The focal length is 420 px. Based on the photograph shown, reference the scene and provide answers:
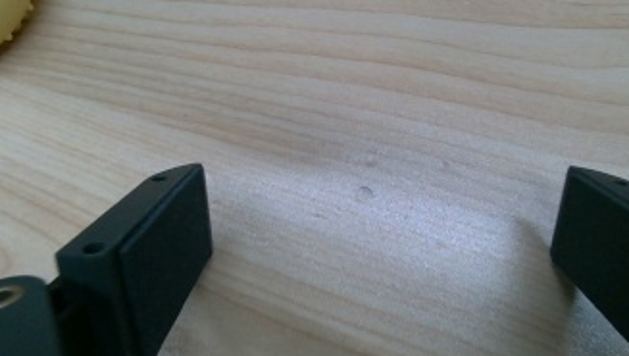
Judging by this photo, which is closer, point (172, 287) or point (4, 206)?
point (172, 287)

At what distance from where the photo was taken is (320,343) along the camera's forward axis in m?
0.091

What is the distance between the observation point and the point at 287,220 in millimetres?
104

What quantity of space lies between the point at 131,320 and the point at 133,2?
11.6 cm

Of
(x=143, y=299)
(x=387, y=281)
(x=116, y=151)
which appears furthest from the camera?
(x=116, y=151)

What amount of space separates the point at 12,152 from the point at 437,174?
11.4 cm

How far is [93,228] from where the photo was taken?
66mm

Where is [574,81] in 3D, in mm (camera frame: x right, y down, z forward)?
(77, -29, 118)

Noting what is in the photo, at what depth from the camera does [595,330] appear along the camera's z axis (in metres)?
0.088

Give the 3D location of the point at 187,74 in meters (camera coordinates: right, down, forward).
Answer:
(-0.038, -0.031, 0.127)

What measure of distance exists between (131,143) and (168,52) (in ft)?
0.107

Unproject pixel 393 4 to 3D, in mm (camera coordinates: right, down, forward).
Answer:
(26, -57, 135)

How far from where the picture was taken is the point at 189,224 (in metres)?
0.083

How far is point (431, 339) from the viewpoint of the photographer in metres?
0.090

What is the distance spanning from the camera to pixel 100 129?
120 millimetres

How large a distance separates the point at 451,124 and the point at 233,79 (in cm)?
6.4

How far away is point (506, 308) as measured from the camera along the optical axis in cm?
9.1

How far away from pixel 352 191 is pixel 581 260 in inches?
2.08

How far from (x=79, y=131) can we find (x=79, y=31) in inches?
1.54

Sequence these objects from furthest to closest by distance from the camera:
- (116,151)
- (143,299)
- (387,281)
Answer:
(116,151)
(387,281)
(143,299)

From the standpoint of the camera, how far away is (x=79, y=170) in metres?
0.115

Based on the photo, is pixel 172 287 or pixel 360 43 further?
pixel 360 43

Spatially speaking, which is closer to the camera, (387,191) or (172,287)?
(172,287)
